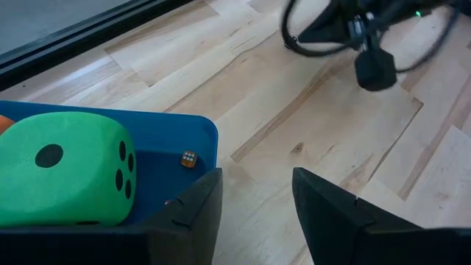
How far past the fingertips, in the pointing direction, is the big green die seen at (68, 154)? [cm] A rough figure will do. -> 5 centimeters.
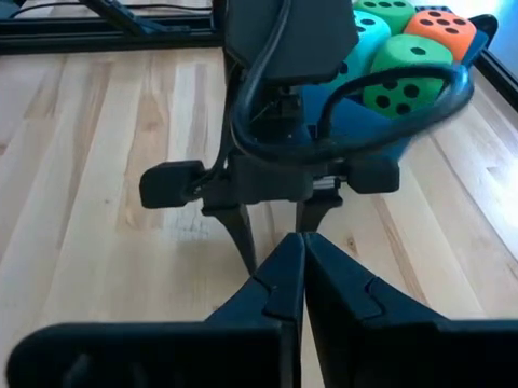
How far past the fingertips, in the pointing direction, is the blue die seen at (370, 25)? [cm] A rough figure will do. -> 37 centimeters.
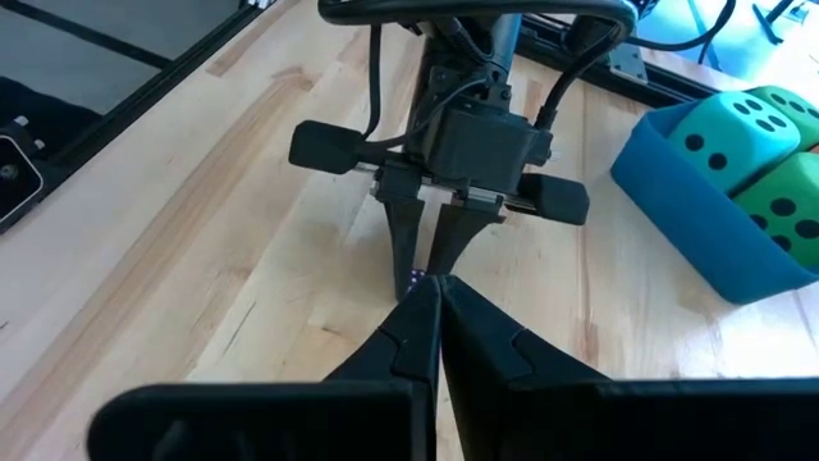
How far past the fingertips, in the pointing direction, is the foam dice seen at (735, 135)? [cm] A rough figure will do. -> 30 centimeters.
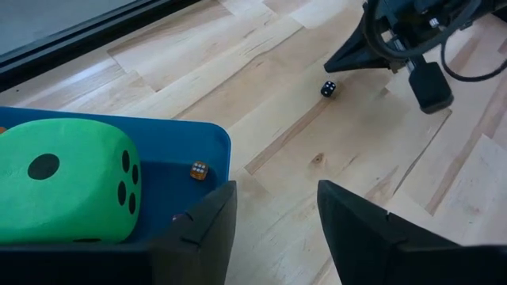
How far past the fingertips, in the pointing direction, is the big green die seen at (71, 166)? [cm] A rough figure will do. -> 5 centimeters.
